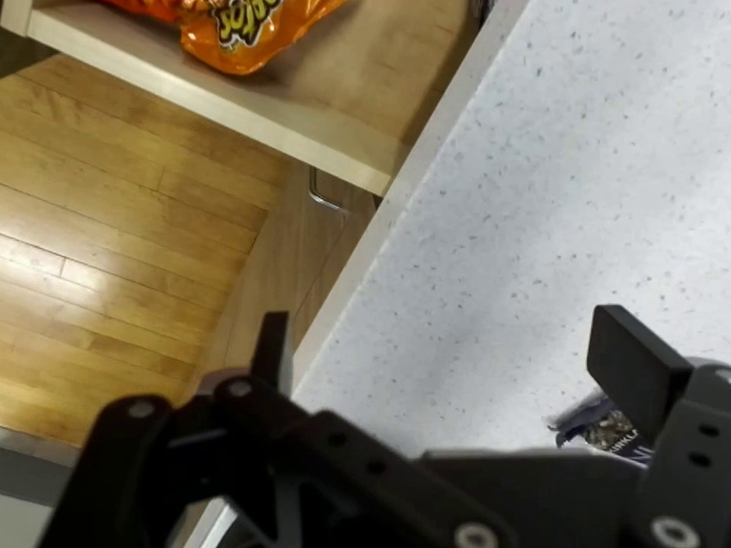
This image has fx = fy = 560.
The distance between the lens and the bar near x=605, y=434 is 0.30 metres.
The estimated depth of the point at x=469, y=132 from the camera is 0.23 metres.
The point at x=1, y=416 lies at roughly 1.43 metres from the camera.
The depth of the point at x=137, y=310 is 1.29 metres.
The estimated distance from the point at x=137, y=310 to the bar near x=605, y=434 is 1.19 metres.
